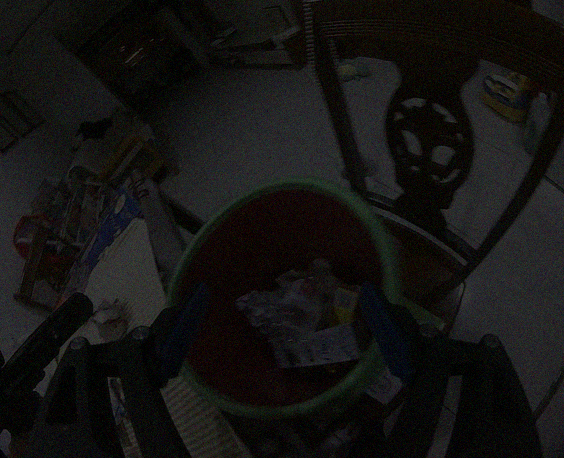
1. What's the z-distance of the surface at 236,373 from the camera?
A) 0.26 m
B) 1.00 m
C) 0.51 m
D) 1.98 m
A
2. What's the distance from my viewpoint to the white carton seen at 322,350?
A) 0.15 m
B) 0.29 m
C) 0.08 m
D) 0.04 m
B
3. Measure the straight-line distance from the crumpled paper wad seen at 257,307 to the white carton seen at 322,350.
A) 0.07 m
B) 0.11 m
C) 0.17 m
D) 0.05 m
B
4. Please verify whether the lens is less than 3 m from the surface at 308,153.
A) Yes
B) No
A
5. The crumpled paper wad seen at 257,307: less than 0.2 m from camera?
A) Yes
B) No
B
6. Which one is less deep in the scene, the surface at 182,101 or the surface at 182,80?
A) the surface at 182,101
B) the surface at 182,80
A
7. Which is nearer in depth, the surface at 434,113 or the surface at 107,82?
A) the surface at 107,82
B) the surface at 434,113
B
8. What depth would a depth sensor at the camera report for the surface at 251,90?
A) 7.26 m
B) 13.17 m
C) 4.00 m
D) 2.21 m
D
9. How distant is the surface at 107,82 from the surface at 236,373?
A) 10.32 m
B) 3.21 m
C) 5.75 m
C
